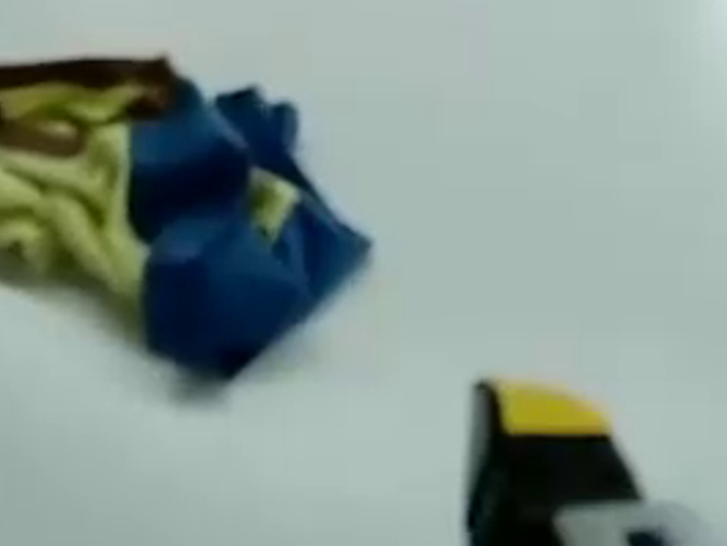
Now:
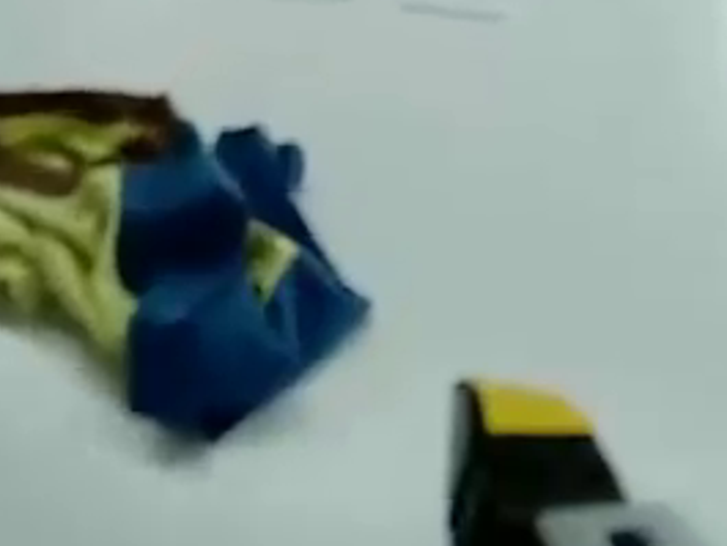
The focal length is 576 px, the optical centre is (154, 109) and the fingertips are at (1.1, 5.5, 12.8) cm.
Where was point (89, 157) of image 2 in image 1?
[94, 121]
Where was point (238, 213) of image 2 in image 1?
[241, 161]
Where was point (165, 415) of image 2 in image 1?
[183, 354]
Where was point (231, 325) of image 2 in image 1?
[238, 266]
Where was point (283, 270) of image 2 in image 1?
[286, 214]
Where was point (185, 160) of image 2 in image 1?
[187, 114]
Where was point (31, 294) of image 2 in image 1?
[45, 253]
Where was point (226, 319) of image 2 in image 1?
[233, 261]
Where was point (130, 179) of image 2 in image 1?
[137, 135]
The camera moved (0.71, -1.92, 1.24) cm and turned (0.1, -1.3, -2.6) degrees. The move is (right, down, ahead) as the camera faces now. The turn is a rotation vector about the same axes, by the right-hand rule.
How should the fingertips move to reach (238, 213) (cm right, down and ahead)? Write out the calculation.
In image 1: (241, 161)
Lens distortion: small
Without the rotation = (241, 161) rotated by (-0.1, 1.3, 2.6) degrees = (252, 166)
Shift in y = 166 − 213 = -47 px
Pixels from centre = 166 − 109 = 57 px
Depth = (focal length × move down − pixels from centre × move ahead) / shift = (576 × (-1.92) − 57 × 1.24) / (-47) = (-1105.92 − 70.68) / (-47) = -1176.6 / (-47) = 25.0 cm
Right of the camera = (x − centre x) × depth / focal length = (238 − 154) × 25.0 / 576 = 3.6 cm
Down from the camera = (y − centre y) × depth / focal length = (213 − 109) × 25.0 / 576 = 4.5 cm
Offset = (right, down, depth) − fingertips = (3.6, 4.5, 25.0) − (1.1, 5.5, 12.8) = (2.5, -1.0, 12.2) cm
Would closing now pinch that exact spot? no
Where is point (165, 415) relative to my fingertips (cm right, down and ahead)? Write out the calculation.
In image 1: (183, 354)
Lens distortion: too large to triangulate
Depth by eye ≈ 19.7 cm
Right of the camera ≈ 0.4 cm
Down from the camera ≈ 11.6 cm
Offset = (right, down, depth) − fingertips = (0.4, 11.6, 19.7) − (1.1, 5.5, 12.8) = (-0.7, 6.1, 6.9) cm
Would closing now pinch that exact spot? no
